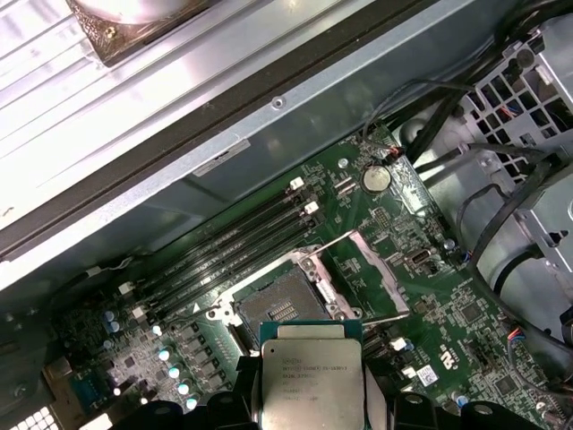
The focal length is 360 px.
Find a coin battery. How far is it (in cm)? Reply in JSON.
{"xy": [376, 180], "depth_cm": 26.7}
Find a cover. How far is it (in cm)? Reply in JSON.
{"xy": [381, 271], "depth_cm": 26.2}
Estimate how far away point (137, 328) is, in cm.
27.3
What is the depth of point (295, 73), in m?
0.12
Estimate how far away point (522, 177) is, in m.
0.26
